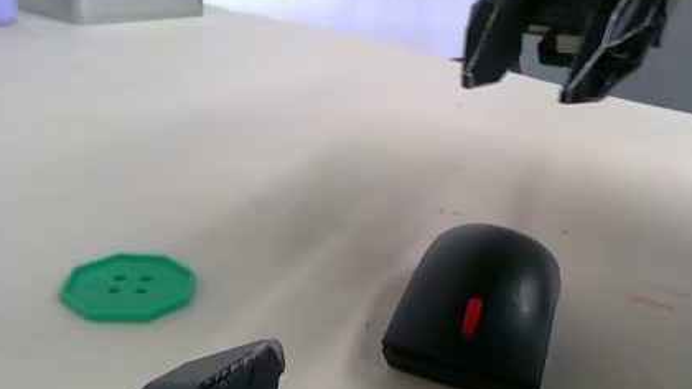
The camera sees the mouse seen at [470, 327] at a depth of 24 cm.
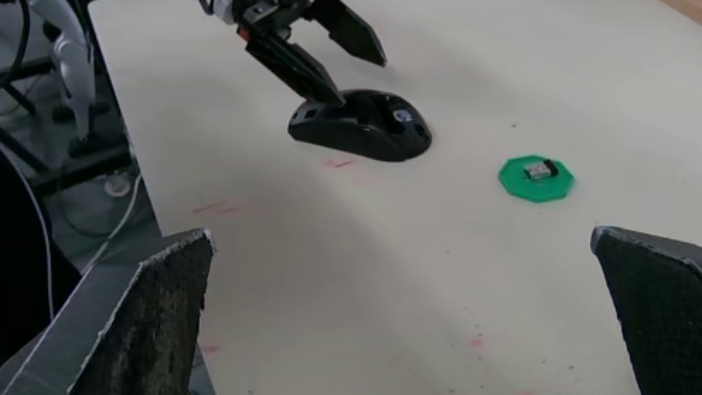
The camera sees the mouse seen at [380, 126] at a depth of 40 cm.
